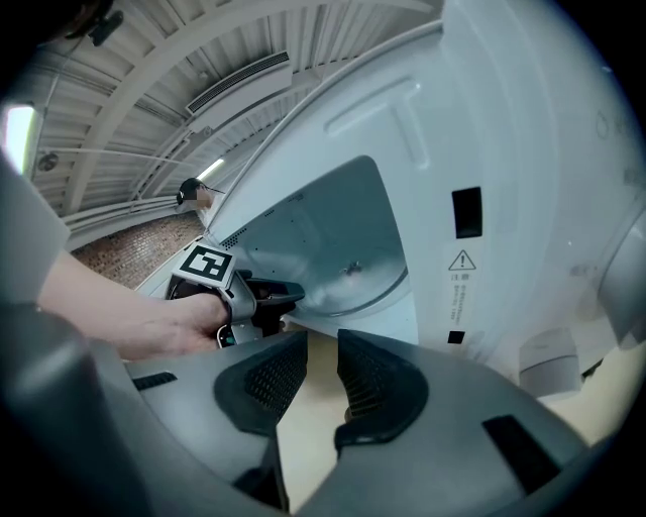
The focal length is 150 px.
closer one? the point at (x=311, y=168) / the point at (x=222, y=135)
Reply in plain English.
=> Looking at the point at (x=311, y=168) and the point at (x=222, y=135), the camera sits closer to the point at (x=311, y=168).
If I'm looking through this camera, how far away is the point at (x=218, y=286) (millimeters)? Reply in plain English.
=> From the look of it, the point at (x=218, y=286) is 150 millimeters from the camera.
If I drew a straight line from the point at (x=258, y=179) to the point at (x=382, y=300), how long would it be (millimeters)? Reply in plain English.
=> The direct distance between the point at (x=258, y=179) and the point at (x=382, y=300) works out to 209 millimeters.
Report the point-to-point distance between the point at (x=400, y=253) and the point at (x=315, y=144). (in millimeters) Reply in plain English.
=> A string stretched from the point at (x=400, y=253) to the point at (x=315, y=144) would measure 258 millimeters.
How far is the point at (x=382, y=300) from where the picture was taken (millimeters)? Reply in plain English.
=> Looking through the camera, the point at (x=382, y=300) is about 209 millimeters away.
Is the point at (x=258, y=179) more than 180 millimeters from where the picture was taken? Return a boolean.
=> False
